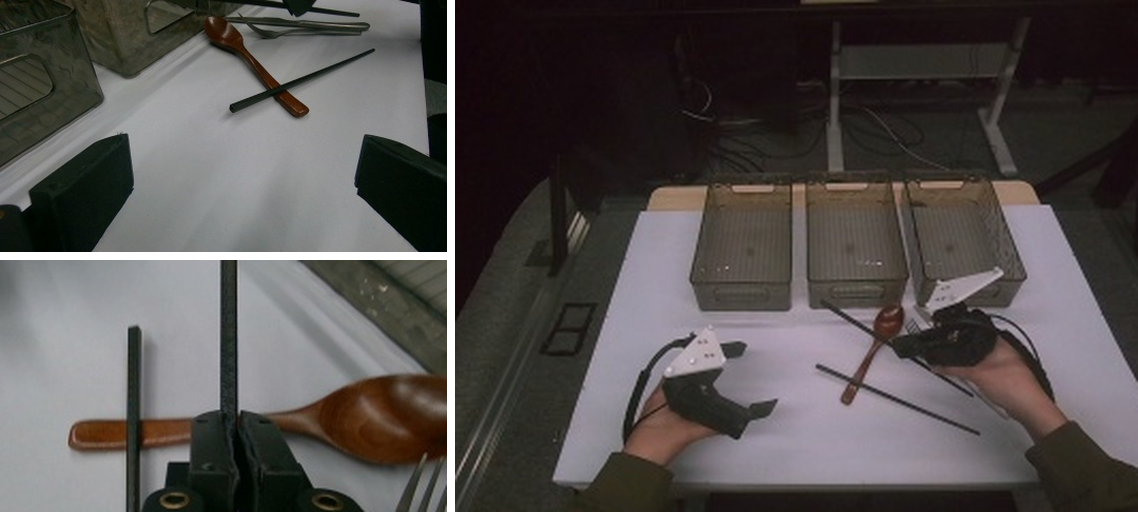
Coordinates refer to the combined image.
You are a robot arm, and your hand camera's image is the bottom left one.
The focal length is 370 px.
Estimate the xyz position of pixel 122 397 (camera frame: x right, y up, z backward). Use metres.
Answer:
(-0.054, -0.006, -0.194)

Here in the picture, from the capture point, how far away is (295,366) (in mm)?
192

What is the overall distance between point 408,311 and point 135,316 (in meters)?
0.143

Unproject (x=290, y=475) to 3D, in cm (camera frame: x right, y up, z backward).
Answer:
(1.3, -1.8, -7.3)

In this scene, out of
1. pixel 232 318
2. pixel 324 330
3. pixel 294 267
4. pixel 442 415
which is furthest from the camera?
pixel 294 267

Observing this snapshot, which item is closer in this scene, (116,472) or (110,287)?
(116,472)

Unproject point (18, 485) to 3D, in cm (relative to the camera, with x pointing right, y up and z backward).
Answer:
(-10.2, -4.9, -17.2)

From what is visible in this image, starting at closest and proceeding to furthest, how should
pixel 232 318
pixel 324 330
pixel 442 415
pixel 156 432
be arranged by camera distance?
1. pixel 232 318
2. pixel 442 415
3. pixel 156 432
4. pixel 324 330

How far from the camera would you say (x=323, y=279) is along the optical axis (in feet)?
0.719

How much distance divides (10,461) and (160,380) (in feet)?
0.291

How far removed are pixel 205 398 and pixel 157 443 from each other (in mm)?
34

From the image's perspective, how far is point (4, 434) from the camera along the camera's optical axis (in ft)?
0.619

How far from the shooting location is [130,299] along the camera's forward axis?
0.759ft

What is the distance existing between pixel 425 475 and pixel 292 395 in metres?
0.065

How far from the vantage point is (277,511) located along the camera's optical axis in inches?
2.87

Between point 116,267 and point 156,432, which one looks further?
point 116,267

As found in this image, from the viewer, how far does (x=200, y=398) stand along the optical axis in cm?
18.8

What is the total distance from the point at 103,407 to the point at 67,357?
0.146 ft

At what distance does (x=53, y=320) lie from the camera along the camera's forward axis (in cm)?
22.9

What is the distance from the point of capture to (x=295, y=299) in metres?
0.216

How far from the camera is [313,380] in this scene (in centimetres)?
18.7

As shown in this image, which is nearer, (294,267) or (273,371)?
(273,371)

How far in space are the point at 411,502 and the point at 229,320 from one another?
4.22 inches
